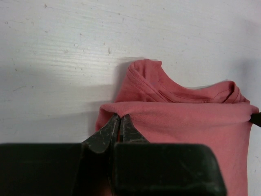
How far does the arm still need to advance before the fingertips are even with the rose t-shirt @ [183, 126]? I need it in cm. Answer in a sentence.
The forward offset of the rose t-shirt @ [183, 126] from the gripper's fingertips along the gripper's pointing direction is 3.2cm.
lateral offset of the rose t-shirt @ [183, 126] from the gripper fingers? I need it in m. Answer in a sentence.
Relative to the jaws, the side-to-side position of the rose t-shirt @ [183, 126] is 0.085m to the right.
